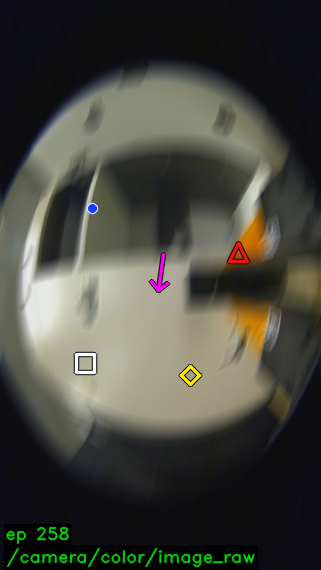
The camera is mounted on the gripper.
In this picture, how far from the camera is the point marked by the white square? 6.2 in
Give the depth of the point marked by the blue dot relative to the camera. 8.3 in
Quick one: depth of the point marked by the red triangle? 4.2 in
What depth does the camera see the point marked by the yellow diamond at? 5.6 in
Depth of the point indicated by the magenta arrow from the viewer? 5.8 in
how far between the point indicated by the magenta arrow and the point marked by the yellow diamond 4.3 in
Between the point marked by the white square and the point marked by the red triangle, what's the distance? 10.0 in
